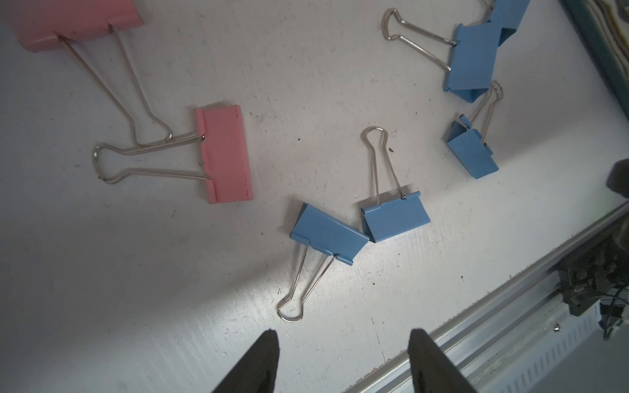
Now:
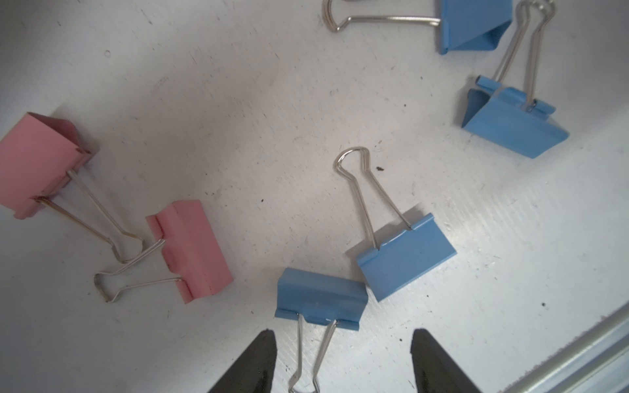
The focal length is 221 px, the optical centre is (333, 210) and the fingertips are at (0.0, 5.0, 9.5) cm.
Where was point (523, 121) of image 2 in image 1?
[480, 151]
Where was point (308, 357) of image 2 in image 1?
[300, 284]
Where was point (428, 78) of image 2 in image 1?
[433, 102]
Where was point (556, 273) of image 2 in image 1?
[472, 258]
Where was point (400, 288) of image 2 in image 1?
[384, 242]
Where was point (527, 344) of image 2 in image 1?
[447, 302]
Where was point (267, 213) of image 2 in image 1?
[300, 151]
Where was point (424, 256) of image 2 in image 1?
[408, 220]
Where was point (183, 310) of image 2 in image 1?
[192, 214]
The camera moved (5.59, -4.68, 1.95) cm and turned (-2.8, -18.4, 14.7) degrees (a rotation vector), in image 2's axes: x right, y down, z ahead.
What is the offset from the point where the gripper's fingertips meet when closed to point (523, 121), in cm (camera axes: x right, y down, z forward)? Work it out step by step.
Same point in image 1: (480, 151)
Lens distortion: small
Without the rotation = (480, 151) rotated by (2.8, 18.4, -14.7) degrees = (588, 58)
Parallax in x = 588 - 523 = 65 px
Pixels from centre = 588 - 333 = 255 px
Depth = (focal length * move right - pixels from centre * move ahead) / parallax = (221 * 5.59 - 255 * 1.95) / 65 = (1235.39 - 497.25) / 65 = 738.14 / 65 = 11.4 cm
Right of the camera: about 9.8 cm
Down from the camera: about -4.4 cm
From the fingertips = (right, down, depth) - fingertips = (9.8, -4.4, 11.4) - (0.0, 5.0, 9.5) = (9.8, -9.4, 1.9) cm
Between the fingers? no
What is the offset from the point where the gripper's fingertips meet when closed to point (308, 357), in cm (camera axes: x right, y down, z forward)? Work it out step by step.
Same point in image 1: (300, 284)
Lens distortion: small
Without the rotation = (300, 284) rotated by (2.8, 18.4, -14.7) degrees = (389, 270)
Parallax in y = 270 - 357 = -87 px
Pixels from centre = 270 - 210 = 60 px
Depth = (focal length * move down - pixels from centre * move ahead) / parallax = (221 * (-4.68) - 60 * 1.95) / (-87) = (-1034.28 - 117) / (-87) = -1151.28 / (-87) = 13.2 cm
Right of the camera: about -1.5 cm
Down from the camera: about 8.2 cm
From the fingertips = (right, down, depth) - fingertips = (-1.5, 8.2, 13.2) - (0.0, 5.0, 9.5) = (-1.5, 3.2, 3.7) cm
Between the fingers? no
